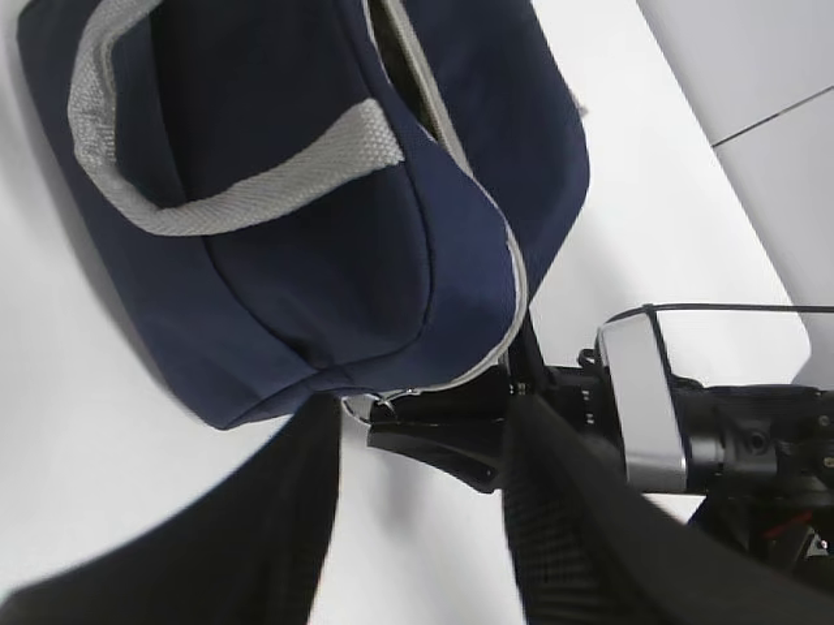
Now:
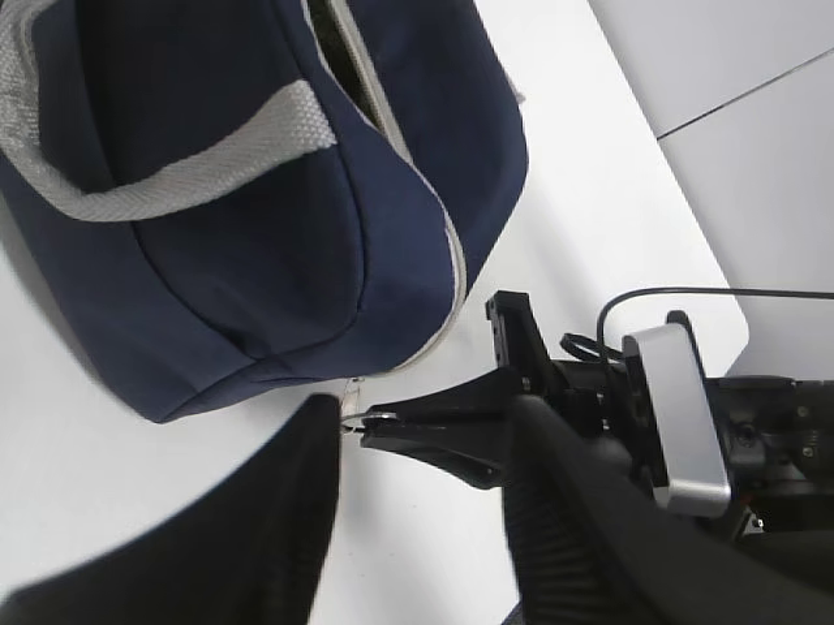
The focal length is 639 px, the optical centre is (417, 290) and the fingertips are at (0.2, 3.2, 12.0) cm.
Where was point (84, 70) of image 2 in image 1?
[159, 90]
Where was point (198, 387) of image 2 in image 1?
[262, 395]
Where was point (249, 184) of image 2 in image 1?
[318, 200]
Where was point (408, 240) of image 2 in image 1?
[472, 254]
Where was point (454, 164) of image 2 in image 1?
[515, 178]
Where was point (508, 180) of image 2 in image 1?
[570, 192]
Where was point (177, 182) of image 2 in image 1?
[248, 199]
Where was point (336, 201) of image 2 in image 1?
[404, 216]
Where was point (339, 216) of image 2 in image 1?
[406, 232]
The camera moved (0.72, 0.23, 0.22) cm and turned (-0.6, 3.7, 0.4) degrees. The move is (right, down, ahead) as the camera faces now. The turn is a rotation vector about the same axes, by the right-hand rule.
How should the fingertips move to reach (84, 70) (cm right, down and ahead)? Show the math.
Match in image 1: (159, 90)
Lens distortion: small
Corrected for the turn = (159, 90) rotated by (0.6, -3.7, -0.4) degrees = (107, 79)
Parallax in x = 107 - 84 = 23 px
Pixels from centre = 107 - 417 = -310 px
Depth = (focal length · move right - pixels from centre · move ahead) / parallax = (639 · 0.72 - (-310) · 0.22) / 23 = (460.08 - (-68.2)) / 23 = 528.28 / 23 = 23.0 cm
Right of the camera ≈ -11.8 cm
Down from the camera ≈ -7.8 cm
Offset = (right, down, depth) - fingertips = (-11.8, -7.8, 23.0) - (0.2, 3.2, 12.0) = (-12.0, -11.0, 11.0) cm
Between the fingers? no
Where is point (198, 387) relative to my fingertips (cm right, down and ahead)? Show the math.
Match in image 1: (262, 395)
Lens distortion: small, but the parallax is too slight for a reliable depth
Depth by eye ≈ 28.9 cm
Right of the camera = (x - centre x) · depth / focal length = (198 - 417) · 28.9 / 639 = -9.9 cm
Down from the camera = (y - centre y) · depth / focal length = (387 - 290) · 28.9 / 639 = 4.4 cm
Offset = (right, down, depth) - fingertips = (-9.9, 4.4, 28.9) - (0.2, 3.2, 12.0) = (-10.1, 1.2, 16.9) cm
Between the fingers? no
